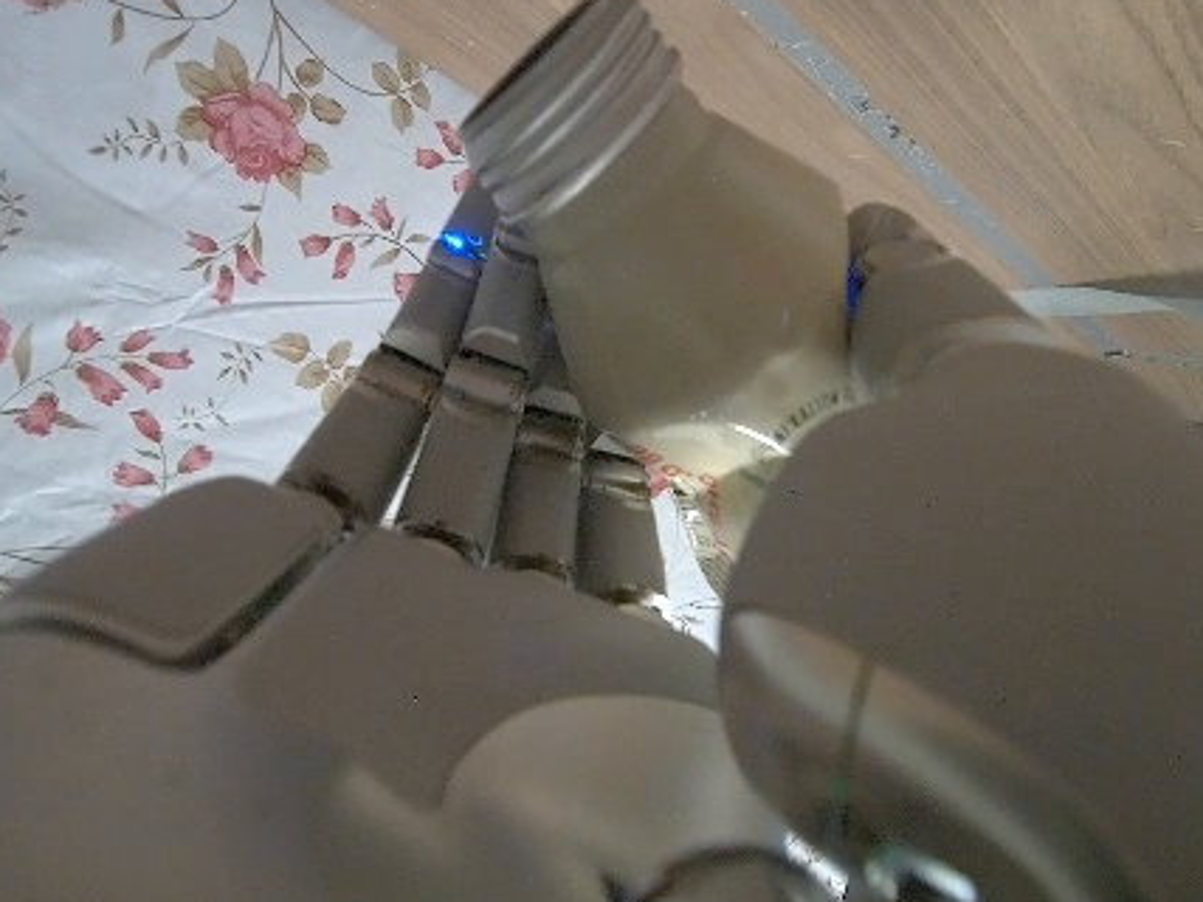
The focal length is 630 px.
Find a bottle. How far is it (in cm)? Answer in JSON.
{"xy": [677, 221], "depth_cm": 10.2}
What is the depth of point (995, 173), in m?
0.317
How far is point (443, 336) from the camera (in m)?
0.116
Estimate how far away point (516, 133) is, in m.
0.099
